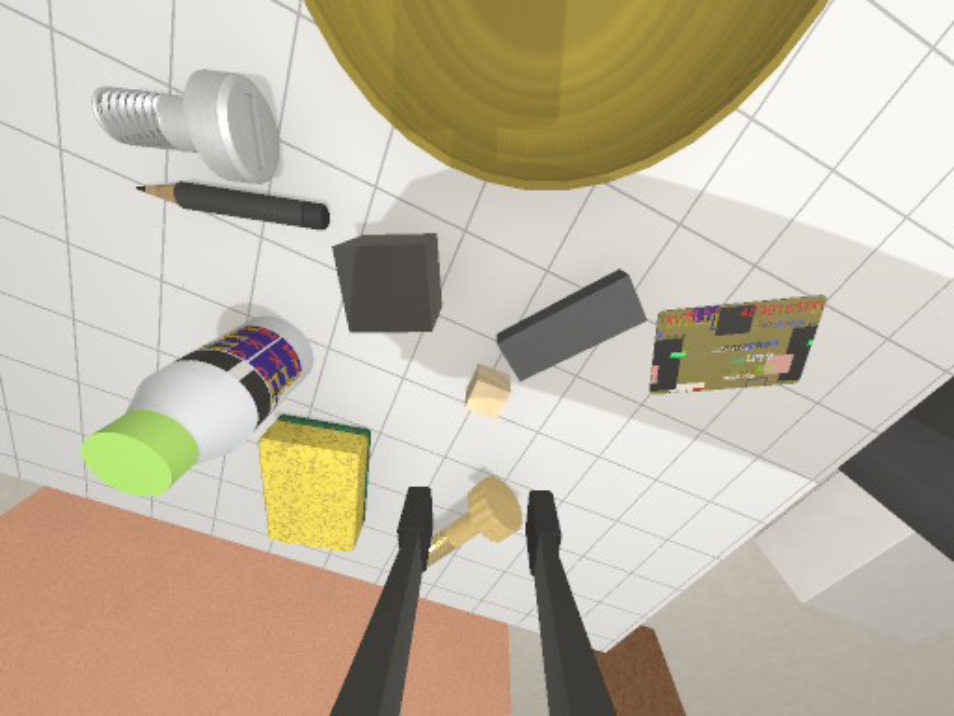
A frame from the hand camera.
<question>Relative to where the hand is now, is the marker left or right?</question>
<answer>Left.</answer>
<question>How much left-right adjustment before the fingers are lined up with the block near x=572, y=325?</question>
<answer>4.7 cm right, approximately.</answer>
<question>Tell me the sideways distance I'd have to cover to line up with the card.</question>
<answer>That's 14.2 cm right.</answer>
<question>how far sideways is the bolt near x=487, y=515 from the tool tip</question>
<answer>Looks like 0.4 cm right.</answer>
